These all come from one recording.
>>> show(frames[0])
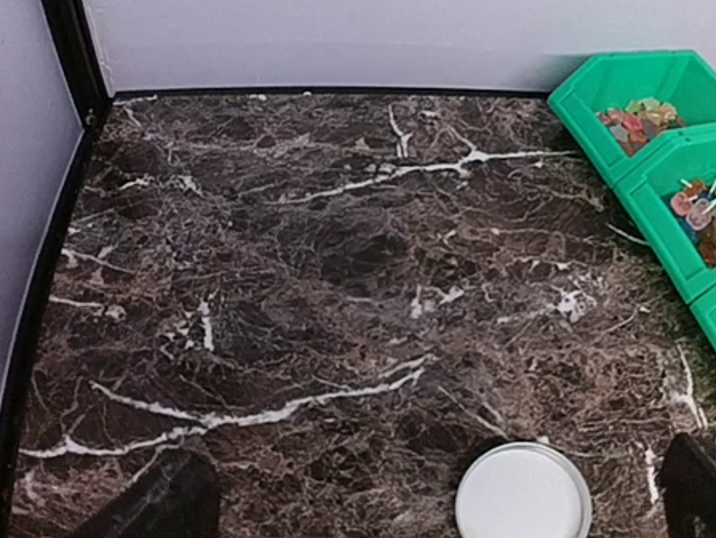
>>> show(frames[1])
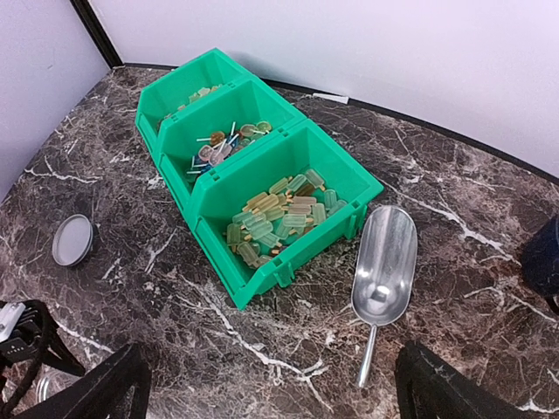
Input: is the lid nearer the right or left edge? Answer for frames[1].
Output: Left.
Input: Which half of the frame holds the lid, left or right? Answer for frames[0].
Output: Right.
